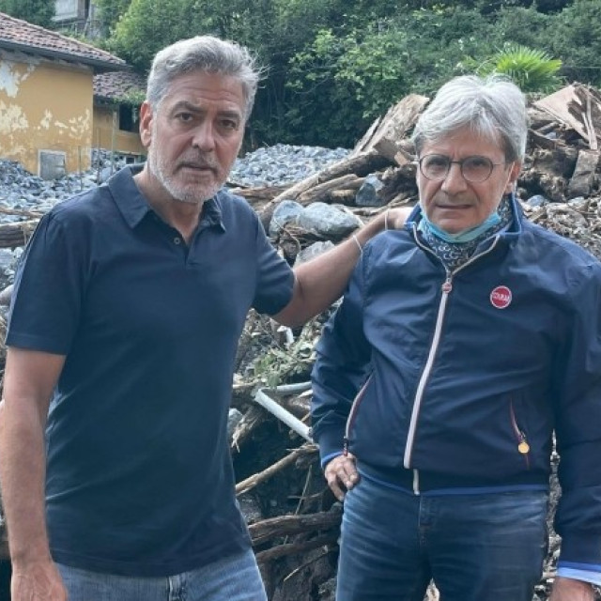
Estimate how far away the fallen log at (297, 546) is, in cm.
383.6
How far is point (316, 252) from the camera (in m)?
5.54
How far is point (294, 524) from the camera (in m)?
3.77
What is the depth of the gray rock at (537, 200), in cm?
619.5
